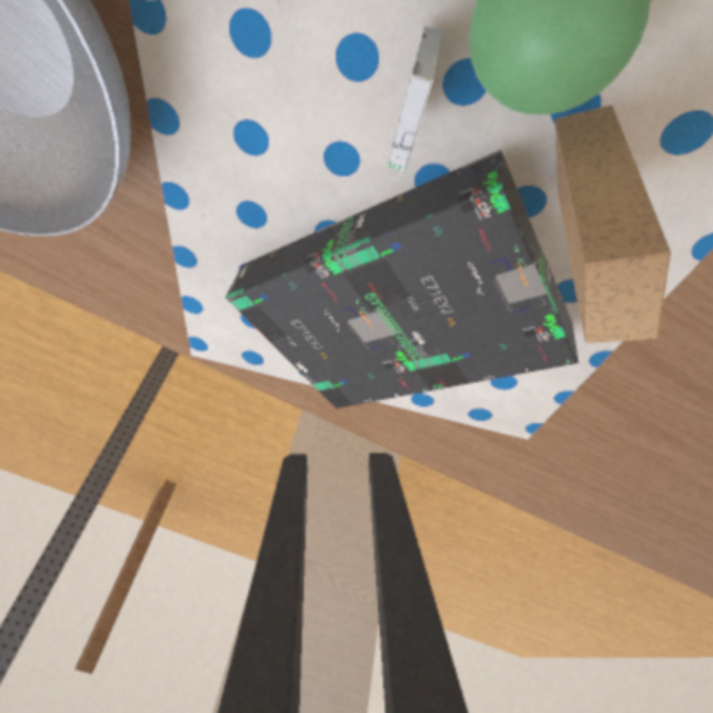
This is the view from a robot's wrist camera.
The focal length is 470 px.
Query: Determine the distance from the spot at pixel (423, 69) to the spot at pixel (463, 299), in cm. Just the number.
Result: 13
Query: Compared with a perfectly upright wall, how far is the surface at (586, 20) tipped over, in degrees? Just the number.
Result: 68
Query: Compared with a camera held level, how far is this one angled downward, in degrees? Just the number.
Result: 38
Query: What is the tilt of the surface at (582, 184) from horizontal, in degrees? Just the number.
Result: 90
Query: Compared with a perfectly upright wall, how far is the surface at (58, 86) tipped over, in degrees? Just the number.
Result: 90
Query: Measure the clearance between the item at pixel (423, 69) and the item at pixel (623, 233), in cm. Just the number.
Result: 6
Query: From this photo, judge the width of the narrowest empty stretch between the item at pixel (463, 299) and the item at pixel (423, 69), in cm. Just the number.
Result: 3
